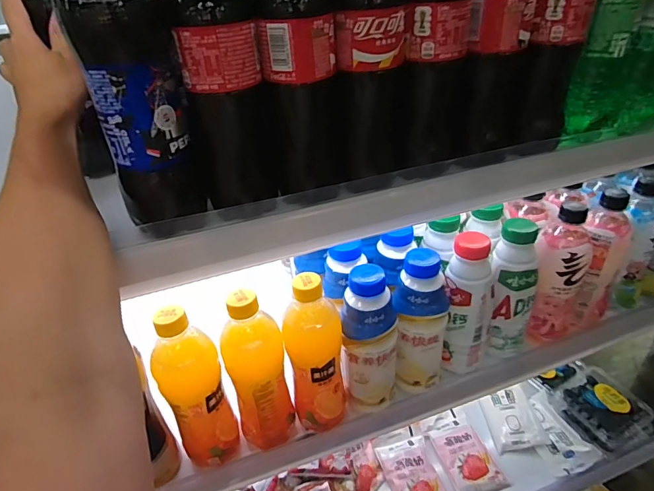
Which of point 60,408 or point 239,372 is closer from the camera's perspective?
point 60,408

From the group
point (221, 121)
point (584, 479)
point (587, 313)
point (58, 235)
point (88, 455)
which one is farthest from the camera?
point (584, 479)

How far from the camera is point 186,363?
409 millimetres

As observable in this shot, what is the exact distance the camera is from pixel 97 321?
0.27 m

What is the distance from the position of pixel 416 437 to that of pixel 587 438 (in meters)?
0.28

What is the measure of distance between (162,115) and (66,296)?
144 millimetres

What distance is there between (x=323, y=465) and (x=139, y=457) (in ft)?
1.65

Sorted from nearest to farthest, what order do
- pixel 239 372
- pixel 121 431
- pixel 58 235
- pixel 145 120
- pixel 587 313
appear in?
1. pixel 121 431
2. pixel 58 235
3. pixel 145 120
4. pixel 239 372
5. pixel 587 313

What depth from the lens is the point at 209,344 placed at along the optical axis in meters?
0.42

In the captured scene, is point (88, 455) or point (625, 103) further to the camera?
point (625, 103)

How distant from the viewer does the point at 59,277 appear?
0.855 ft

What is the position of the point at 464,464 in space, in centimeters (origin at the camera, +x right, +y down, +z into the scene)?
(23.1, 36.6, 72.1)

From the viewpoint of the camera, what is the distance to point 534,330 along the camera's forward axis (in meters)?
0.58

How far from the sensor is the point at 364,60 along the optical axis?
0.34 metres

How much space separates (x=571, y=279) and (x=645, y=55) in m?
0.26

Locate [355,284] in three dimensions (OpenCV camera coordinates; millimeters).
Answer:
(30, 39, 443)

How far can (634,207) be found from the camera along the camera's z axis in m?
0.55

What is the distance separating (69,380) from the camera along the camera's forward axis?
0.23 m

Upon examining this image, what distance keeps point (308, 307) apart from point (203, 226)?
0.434 feet

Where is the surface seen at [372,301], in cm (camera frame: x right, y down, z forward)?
(4.8, 5.8, 44.8)

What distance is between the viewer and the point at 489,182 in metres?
0.46

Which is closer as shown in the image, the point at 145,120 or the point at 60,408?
the point at 60,408

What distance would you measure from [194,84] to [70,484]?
259 millimetres
